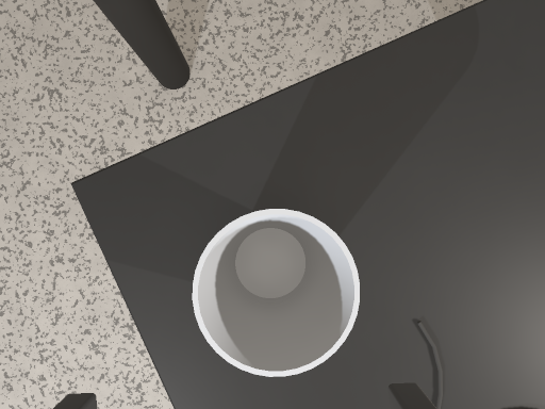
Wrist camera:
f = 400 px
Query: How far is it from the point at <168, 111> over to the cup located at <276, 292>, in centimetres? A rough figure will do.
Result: ~86 centimetres.
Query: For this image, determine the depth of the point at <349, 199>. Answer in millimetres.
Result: ~327 millimetres.
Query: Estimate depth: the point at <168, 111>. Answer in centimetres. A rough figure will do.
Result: ~107 centimetres.
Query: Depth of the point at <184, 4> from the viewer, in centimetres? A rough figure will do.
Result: ~107 centimetres.
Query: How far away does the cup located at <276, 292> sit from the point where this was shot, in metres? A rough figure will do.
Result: ~0.32 metres.
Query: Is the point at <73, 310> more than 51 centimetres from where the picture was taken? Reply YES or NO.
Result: YES.
